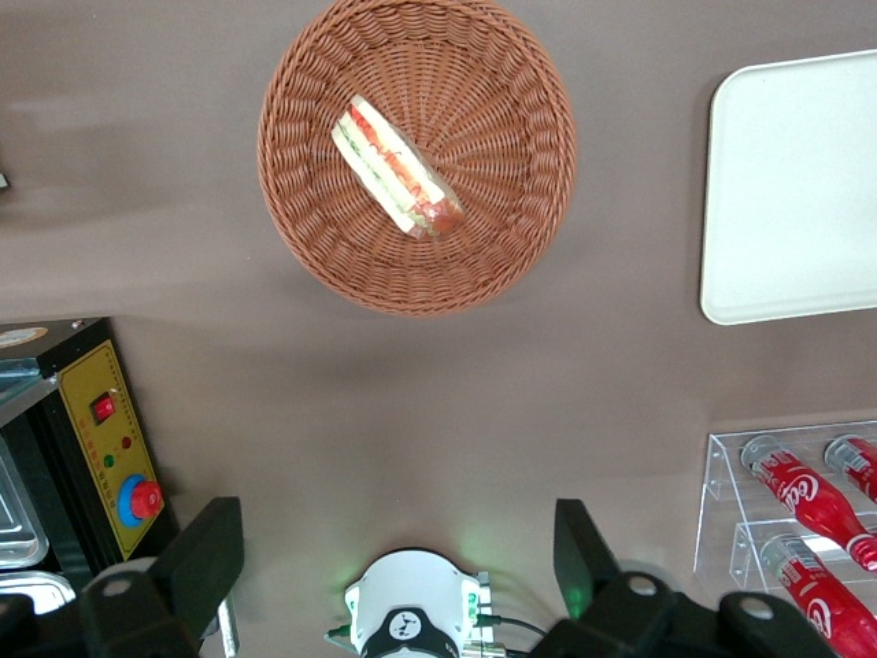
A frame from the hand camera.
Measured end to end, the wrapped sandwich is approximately 5.8 inches.
